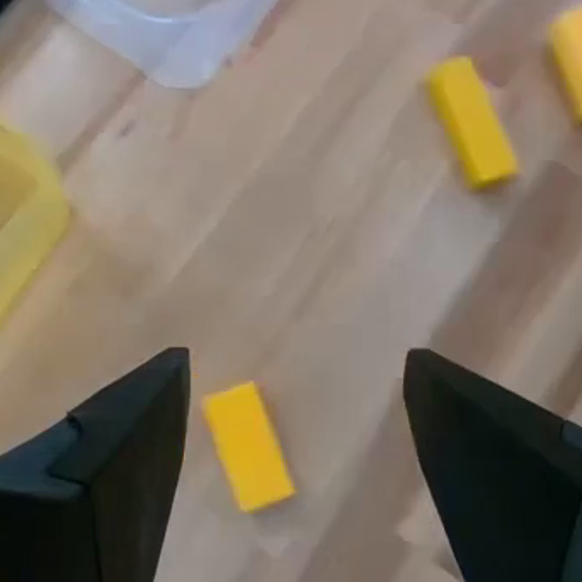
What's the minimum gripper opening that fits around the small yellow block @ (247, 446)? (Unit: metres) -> 0.030 m
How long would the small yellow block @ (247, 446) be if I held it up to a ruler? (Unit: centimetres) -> 6.1 cm
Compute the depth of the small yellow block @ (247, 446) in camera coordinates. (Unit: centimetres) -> 28.4 cm
